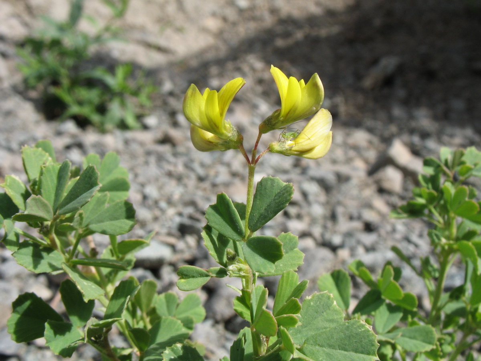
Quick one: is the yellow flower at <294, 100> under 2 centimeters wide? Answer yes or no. yes
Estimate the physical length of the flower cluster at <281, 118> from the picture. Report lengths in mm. Approximately 21 millimeters.
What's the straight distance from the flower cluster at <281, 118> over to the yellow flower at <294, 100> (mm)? roughly 4 millimeters
